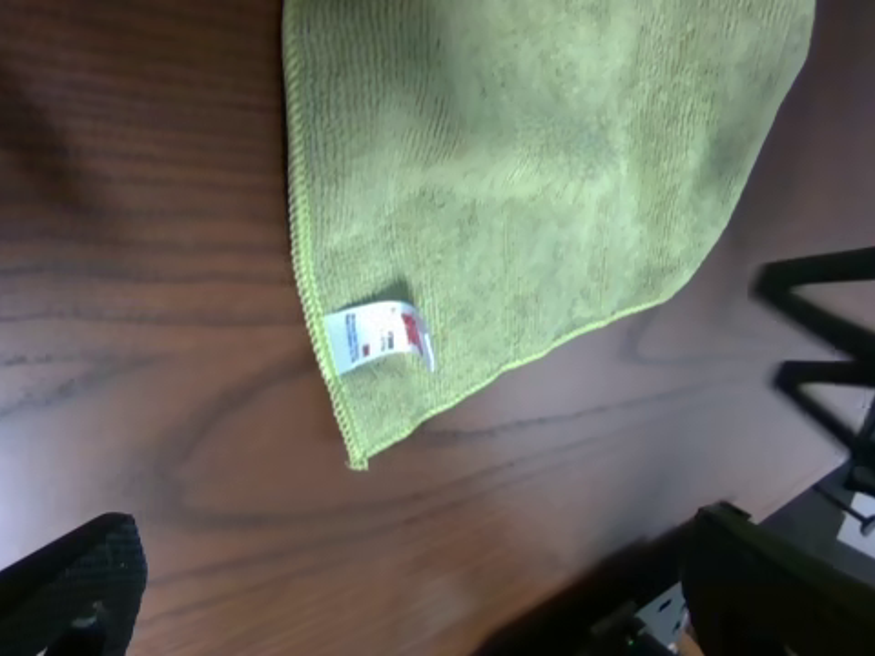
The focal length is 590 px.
<question>From the wrist cam's point of view, where is the green cloth located at (544, 166) relative to the gripper's aim, horizontally and vertically, in cm? Return JSON. Positive means right and up.</question>
<answer>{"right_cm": 5.3, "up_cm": 3.0}</answer>
<question>How far does the arm still need to advance before the fingertips are even with the green cloth located at (544, 166), in cm? Return JSON.</question>
<answer>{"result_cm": 15.2}</answer>
